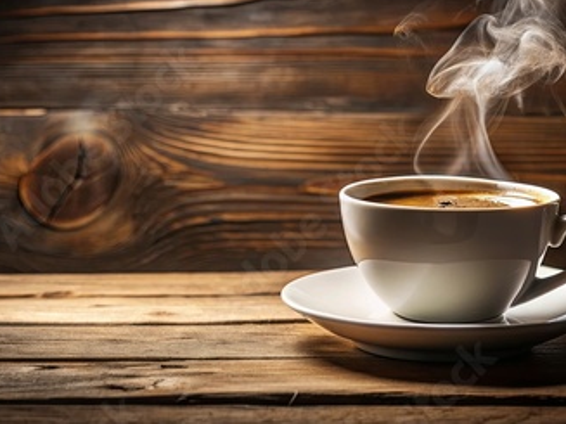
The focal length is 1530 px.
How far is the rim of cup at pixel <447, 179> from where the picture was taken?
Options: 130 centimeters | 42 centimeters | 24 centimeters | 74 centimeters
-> 74 centimeters
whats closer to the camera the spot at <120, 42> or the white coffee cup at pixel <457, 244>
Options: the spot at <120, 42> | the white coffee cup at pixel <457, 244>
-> the white coffee cup at pixel <457, 244>
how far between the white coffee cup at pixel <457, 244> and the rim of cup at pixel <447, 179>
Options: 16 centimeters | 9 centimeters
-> 9 centimeters
